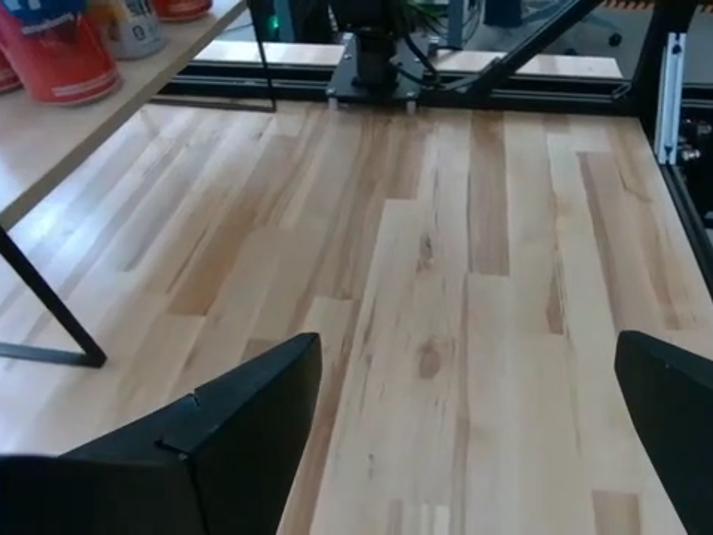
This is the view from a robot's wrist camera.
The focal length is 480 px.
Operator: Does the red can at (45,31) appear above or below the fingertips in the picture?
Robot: above
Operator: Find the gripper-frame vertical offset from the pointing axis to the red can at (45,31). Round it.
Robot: up by 10 cm
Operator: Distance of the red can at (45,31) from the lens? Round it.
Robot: around 33 cm
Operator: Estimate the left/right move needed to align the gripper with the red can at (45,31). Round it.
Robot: left by 28 cm
